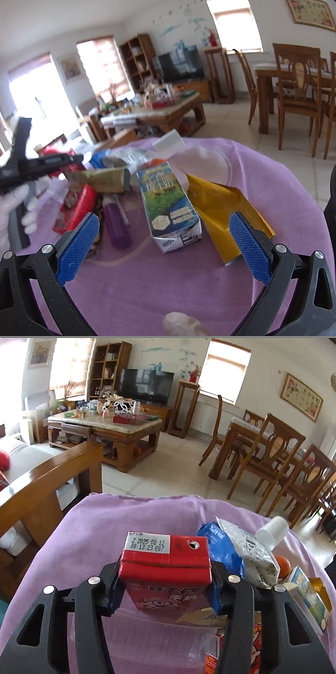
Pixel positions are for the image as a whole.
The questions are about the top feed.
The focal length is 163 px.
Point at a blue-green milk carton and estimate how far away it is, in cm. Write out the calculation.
Location: (168, 202)
Edge pixels: (146, 214), (188, 198)
Apparent size = sqrt((188 - 146)**2 + (214 - 198)**2) = 45 px
Physical size ~ 4.0 cm
Distance from the camera = focal length * physical size / apparent size = 163 * 4.0 / 45 = 14.5 cm
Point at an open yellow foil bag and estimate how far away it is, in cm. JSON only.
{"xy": [222, 213], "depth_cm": 14.3}
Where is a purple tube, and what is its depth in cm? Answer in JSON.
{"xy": [117, 226], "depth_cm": 16.4}
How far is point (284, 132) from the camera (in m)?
1.443
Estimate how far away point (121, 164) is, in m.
0.251
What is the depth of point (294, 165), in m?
1.041
